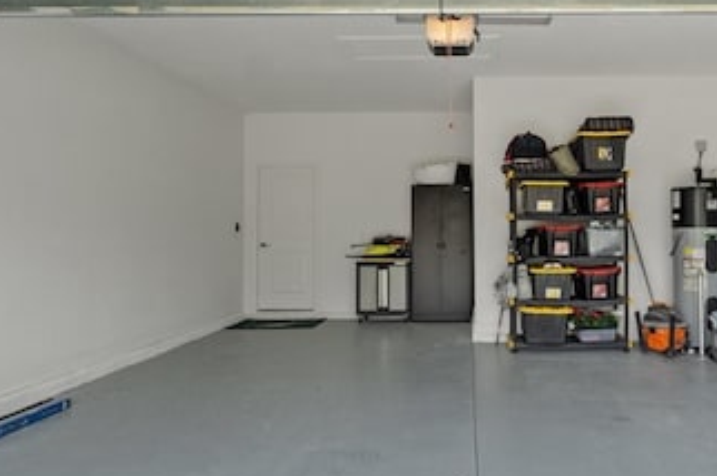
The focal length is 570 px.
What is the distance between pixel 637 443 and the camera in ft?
9.67

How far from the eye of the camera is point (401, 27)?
446cm

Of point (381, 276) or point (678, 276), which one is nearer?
point (678, 276)

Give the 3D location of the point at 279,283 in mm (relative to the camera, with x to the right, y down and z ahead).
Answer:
(-989, 616, 8271)

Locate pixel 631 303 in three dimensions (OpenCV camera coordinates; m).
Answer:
(2.81, 0.68, 5.40)

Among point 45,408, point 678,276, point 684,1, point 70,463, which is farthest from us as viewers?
point 678,276

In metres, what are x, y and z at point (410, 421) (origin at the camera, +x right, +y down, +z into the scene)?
(0.36, 1.15, 3.61)

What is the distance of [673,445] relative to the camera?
2873 mm

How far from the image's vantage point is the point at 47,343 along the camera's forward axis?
470cm

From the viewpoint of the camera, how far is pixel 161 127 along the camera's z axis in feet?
20.3

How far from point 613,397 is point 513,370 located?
1053 millimetres

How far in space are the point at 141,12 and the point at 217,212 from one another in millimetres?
4568

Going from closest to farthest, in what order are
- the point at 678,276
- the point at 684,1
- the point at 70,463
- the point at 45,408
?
1. the point at 684,1
2. the point at 70,463
3. the point at 45,408
4. the point at 678,276

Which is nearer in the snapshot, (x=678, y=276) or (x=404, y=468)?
(x=404, y=468)

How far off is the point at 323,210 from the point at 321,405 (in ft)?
14.1

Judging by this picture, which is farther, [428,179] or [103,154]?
[428,179]

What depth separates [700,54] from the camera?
4674 millimetres

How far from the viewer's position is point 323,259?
810cm

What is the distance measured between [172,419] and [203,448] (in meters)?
0.67

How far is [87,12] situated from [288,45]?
2.22 m

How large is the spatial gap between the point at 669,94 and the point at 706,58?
65cm

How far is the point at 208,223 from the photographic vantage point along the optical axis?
7.29 meters

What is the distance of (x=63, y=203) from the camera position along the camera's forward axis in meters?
4.87
